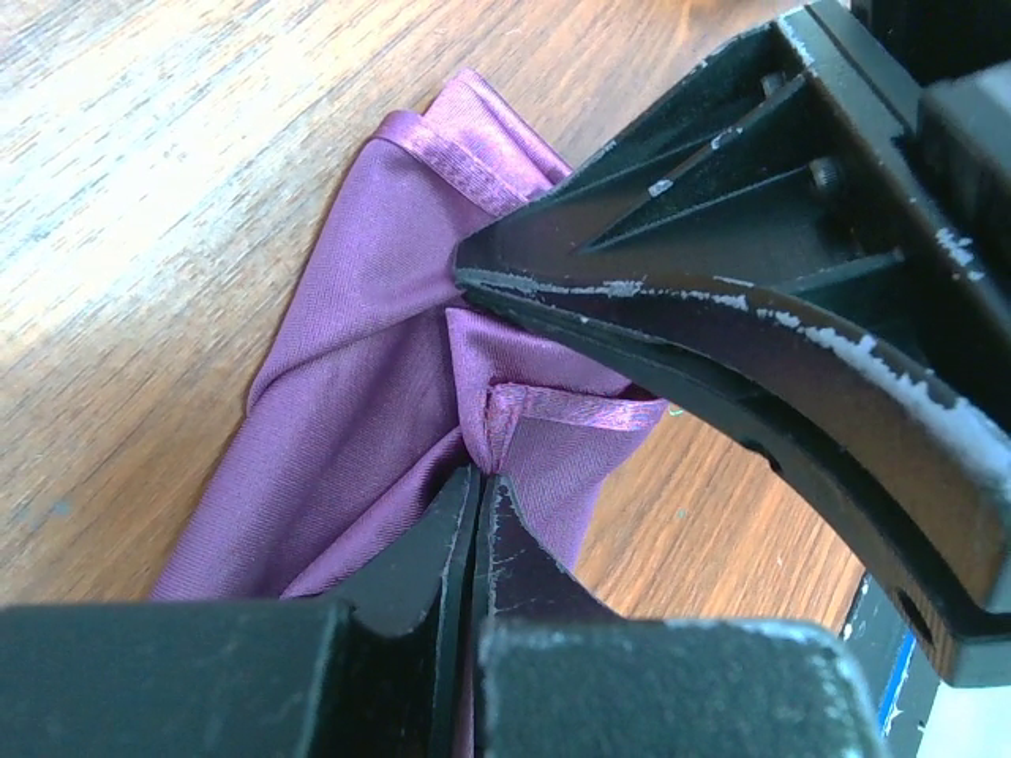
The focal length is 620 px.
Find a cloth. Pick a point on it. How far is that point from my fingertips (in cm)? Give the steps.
Where the fingertips would meet: at (481, 485), depth ~ 14.8 cm
Cloth: at (387, 382), depth ~ 14.0 cm
Ahead = object depth - fingertip depth = 14.0 - 14.8 = -0.8 cm
Right of the fingertips ~ -2.1 cm
Down from the fingertips ~ -2.5 cm
Straight-line distance = sqrt(ahead**2 + right**2 + down**2) = sqrt((-0.8)**2 + (-2.1)**2 + (-2.5)**2) = 3.4 cm
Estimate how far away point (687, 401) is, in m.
0.11
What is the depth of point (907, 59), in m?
0.10
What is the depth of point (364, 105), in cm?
14.0
